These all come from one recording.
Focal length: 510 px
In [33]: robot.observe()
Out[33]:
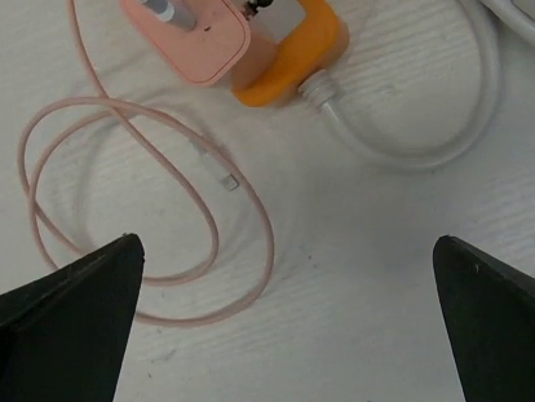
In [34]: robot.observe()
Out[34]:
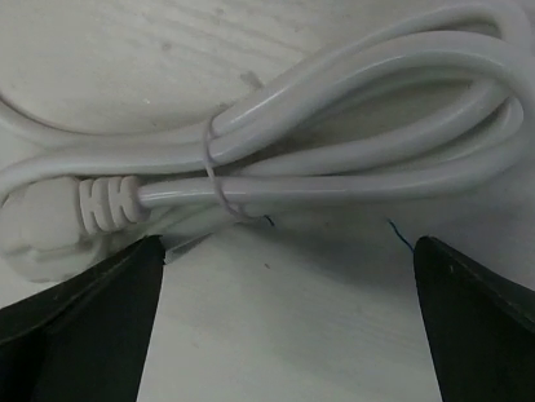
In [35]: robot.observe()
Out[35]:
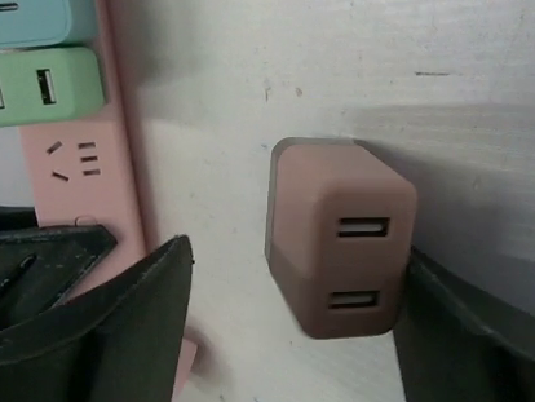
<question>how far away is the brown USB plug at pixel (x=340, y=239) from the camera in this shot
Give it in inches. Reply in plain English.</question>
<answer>Measured from the camera, the brown USB plug at pixel (x=340, y=239) is 4.4 inches away.</answer>
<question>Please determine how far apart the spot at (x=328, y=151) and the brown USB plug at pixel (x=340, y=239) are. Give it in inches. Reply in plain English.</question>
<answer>The segment joining the spot at (x=328, y=151) and the brown USB plug at pixel (x=340, y=239) has a length of 1.2 inches.</answer>
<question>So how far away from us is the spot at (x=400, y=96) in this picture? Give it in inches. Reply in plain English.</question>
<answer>The spot at (x=400, y=96) lies at roughly 5.3 inches from the camera.</answer>
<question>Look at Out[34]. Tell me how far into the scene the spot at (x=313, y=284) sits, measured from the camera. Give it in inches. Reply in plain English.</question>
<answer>The distance between the lens and the spot at (x=313, y=284) is 6.6 inches.</answer>
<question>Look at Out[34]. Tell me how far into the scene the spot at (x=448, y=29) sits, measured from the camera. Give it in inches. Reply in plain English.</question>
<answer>The spot at (x=448, y=29) sits 4.4 inches from the camera.</answer>
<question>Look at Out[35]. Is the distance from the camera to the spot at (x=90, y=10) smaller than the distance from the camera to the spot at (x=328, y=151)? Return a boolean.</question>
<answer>False</answer>
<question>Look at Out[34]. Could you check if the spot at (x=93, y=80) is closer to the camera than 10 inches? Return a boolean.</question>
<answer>True</answer>
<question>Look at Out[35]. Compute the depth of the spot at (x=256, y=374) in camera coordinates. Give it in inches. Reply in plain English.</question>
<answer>The range from the camera to the spot at (x=256, y=374) is 8.9 inches.</answer>
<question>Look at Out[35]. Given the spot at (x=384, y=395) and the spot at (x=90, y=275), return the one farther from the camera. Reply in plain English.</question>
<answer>Looking at the spot at (x=384, y=395) and the spot at (x=90, y=275), the one further back is the spot at (x=90, y=275).</answer>
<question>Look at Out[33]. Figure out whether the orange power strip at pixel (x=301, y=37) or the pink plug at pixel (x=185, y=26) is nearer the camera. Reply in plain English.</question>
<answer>From the camera's viewpoint, the closer of the pink plug at pixel (x=185, y=26) and the orange power strip at pixel (x=301, y=37) is the pink plug.</answer>
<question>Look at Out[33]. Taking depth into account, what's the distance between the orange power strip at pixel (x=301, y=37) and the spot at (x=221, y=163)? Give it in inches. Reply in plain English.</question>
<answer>As the crow flies, the orange power strip at pixel (x=301, y=37) to the spot at (x=221, y=163) is 2.9 inches.</answer>
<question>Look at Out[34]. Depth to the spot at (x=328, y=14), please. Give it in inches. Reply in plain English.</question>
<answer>The depth of the spot at (x=328, y=14) is 5.0 inches.</answer>
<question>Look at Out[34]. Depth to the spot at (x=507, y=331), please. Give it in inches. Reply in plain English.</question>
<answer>From where the picture was taken, the spot at (x=507, y=331) is about 3.3 inches away.</answer>
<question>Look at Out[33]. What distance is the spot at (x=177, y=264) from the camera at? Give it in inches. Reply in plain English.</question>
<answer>The spot at (x=177, y=264) lies at roughly 10.0 inches from the camera.</answer>
